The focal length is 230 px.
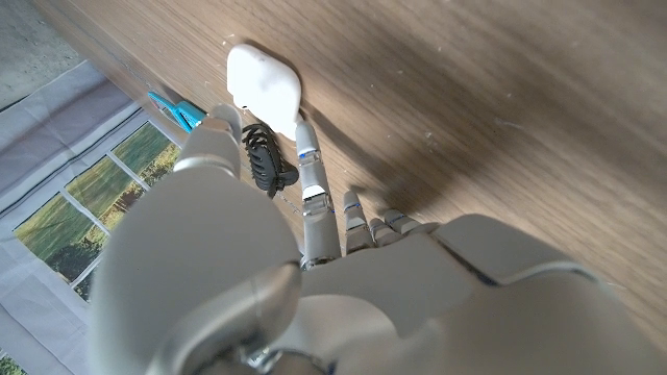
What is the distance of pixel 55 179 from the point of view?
0.571 metres

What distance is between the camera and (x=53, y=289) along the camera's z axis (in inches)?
20.17

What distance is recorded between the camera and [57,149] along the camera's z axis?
22.88 inches

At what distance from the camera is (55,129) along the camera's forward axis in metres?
0.590

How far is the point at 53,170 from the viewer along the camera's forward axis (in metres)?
0.574
